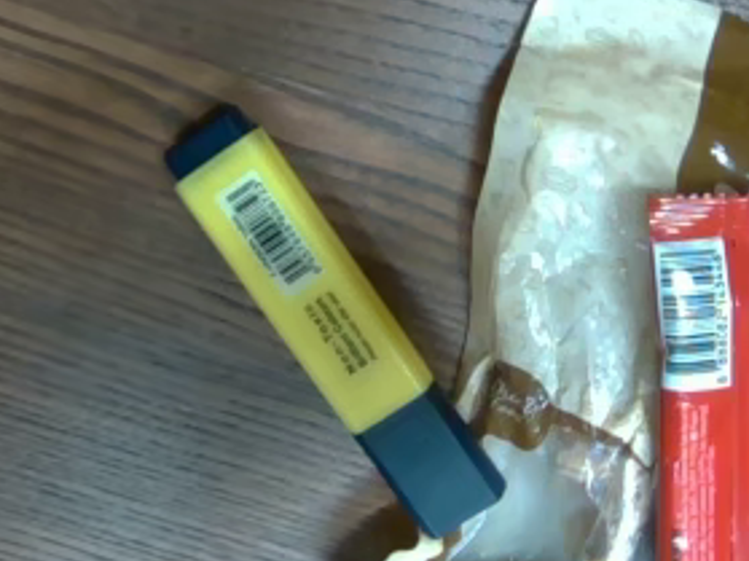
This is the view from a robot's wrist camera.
Prompt: Which direction of camera yaw, right or left, would bring the yellow highlighter at x=242, y=194 closer to the middle of the image?
Response: left

Prompt: Turn the picture a full 360 degrees. Is the yellow highlighter at x=242, y=194 now to the right or left of the snack pouch at x=667, y=100?
Response: left

